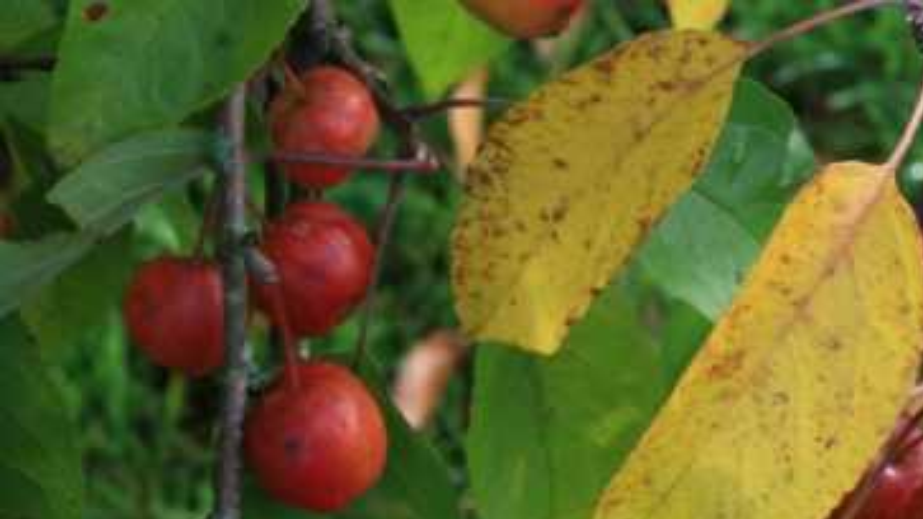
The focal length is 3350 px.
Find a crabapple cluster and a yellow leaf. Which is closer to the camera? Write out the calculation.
Crabapple cluster: pixel (296, 296), depth ≈ 62.1 cm
Yellow leaf: pixel (776, 393), depth ≈ 48.5 cm
Compare the depths: 48.5 < 62.1
Closer to the camera: yellow leaf
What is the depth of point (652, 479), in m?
0.480
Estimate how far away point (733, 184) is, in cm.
64.7
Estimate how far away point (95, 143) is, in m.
0.566
